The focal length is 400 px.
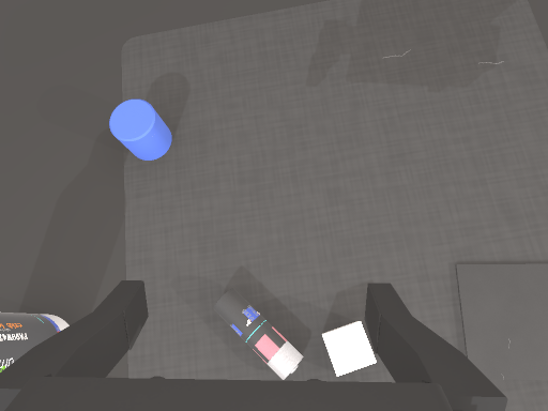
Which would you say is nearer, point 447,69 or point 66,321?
point 66,321

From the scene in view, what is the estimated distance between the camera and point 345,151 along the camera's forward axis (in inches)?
12.98

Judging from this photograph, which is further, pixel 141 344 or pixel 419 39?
pixel 419 39

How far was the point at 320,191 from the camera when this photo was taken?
1.056ft

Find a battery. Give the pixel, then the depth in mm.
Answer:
(258,333), 275 mm

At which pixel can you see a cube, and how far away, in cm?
(349, 348), 26.0 cm

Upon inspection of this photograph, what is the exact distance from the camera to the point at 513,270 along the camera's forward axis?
287mm

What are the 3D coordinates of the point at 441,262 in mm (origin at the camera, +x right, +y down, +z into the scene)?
(125, 43, 296)

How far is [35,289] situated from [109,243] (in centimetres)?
6.9

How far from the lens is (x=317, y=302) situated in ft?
0.975

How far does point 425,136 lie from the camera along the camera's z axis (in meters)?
0.326

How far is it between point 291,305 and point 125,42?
0.294 meters

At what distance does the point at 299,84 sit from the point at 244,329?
21.2 centimetres

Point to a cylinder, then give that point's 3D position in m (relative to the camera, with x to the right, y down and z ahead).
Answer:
(140, 130), at (-0.103, -0.058, 0.309)

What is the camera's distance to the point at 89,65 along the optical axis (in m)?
0.382

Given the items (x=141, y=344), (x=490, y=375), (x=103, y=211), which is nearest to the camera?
(x=490, y=375)

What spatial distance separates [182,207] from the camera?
330mm

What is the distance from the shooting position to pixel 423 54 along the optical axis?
34.8cm

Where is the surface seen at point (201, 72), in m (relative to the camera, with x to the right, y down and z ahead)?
(-0.066, -0.123, 0.366)

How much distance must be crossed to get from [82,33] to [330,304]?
350mm
